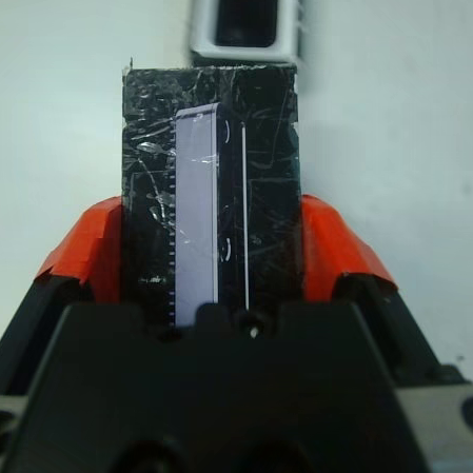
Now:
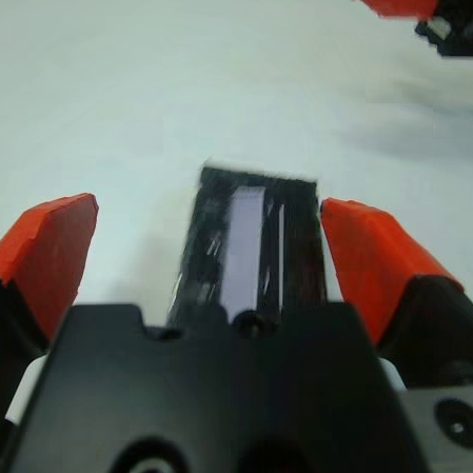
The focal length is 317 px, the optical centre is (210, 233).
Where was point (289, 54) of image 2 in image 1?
out of view
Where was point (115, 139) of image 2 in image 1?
out of view
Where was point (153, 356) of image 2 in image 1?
on the gripper
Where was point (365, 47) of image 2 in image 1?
out of view
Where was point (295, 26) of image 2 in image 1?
out of view
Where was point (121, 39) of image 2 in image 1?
out of view
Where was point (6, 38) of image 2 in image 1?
out of view
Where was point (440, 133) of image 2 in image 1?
out of view
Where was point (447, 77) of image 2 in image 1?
out of view
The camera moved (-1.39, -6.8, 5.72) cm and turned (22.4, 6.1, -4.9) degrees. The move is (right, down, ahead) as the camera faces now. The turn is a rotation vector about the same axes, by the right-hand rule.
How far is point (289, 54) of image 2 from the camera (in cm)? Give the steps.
Same point in image 1: out of view, so can't triangulate
Depth ~ 27.4 cm
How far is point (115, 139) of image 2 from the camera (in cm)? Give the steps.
Same point in image 1: out of view, so can't triangulate
Depth ~ 19.2 cm
